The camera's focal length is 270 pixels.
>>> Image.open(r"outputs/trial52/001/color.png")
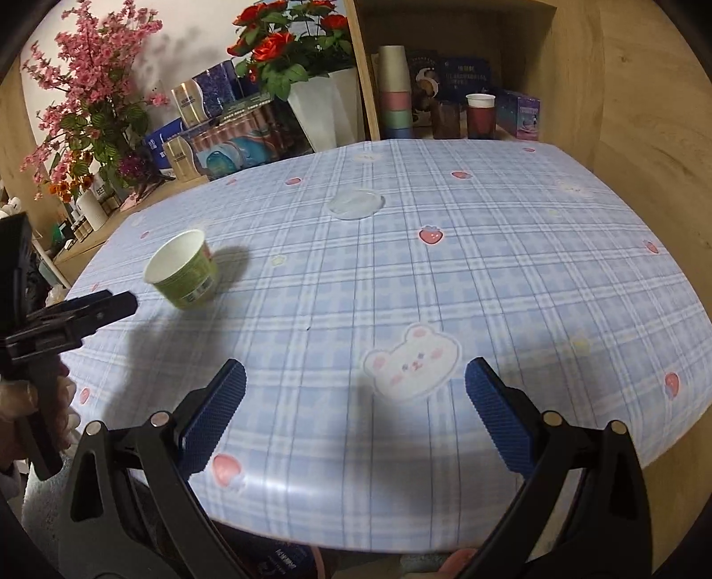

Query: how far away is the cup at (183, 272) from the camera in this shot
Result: 8.9 inches
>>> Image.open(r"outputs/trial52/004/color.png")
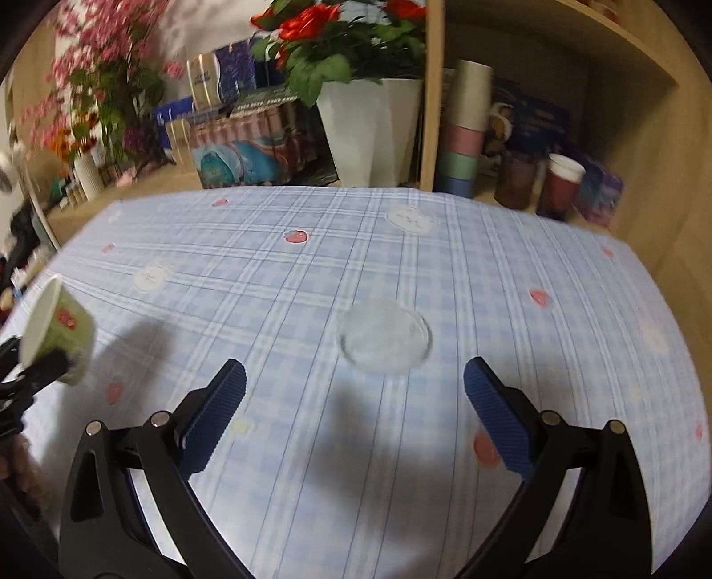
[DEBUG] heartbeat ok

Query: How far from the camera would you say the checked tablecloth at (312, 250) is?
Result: 11.1 inches
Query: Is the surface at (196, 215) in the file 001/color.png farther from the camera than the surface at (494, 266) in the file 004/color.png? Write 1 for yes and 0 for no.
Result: 1
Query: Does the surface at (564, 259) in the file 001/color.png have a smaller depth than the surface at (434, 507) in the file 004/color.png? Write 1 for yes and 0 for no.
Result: 0
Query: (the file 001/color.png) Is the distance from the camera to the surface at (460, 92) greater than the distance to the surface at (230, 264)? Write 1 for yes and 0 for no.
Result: 1
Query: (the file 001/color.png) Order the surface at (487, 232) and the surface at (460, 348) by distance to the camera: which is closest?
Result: the surface at (460, 348)
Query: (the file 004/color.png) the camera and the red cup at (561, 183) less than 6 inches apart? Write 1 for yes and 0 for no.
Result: 0
